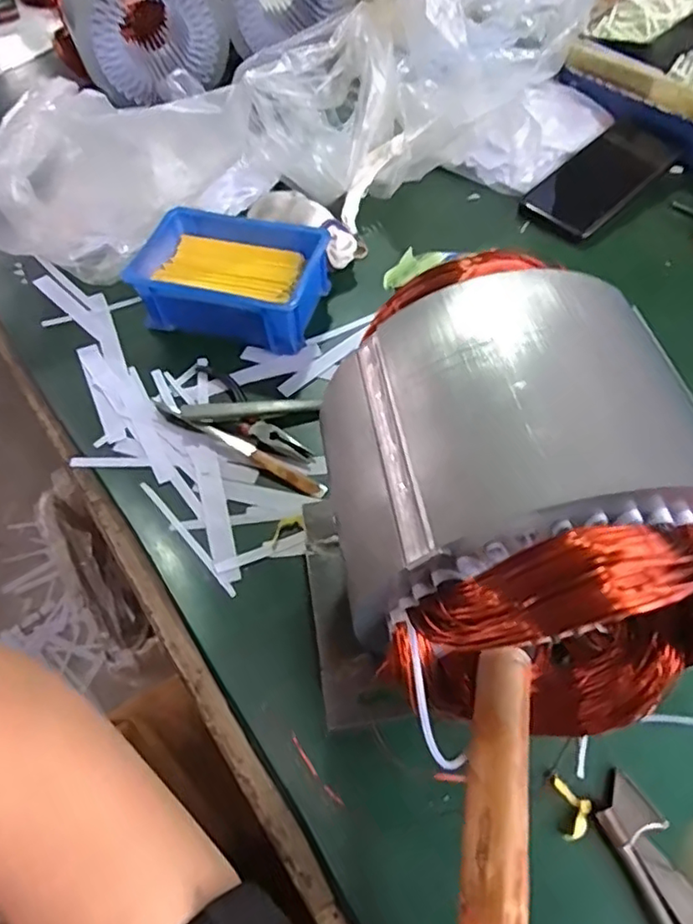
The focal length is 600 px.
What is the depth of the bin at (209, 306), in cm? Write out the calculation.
Opposite edges: (130, 263), (328, 293)
True span across the view ≈ 16.5 cm
Span in the image = √((328 - 130)² + (293 - 263)²) = 200 px
Depth = focal length × true span / span in the image = 600 × 16.5 / 200 = 49.5 cm
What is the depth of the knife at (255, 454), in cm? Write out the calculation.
Opposite edges: (187, 420), (322, 497)
True span across the view ≈ 11.0 cm
Span in the image = √((322 - 187)² + (497 - 420)²) = 155 px
Depth = focal length × true span / span in the image = 600 × 11.0 / 155 = 42.6 cm
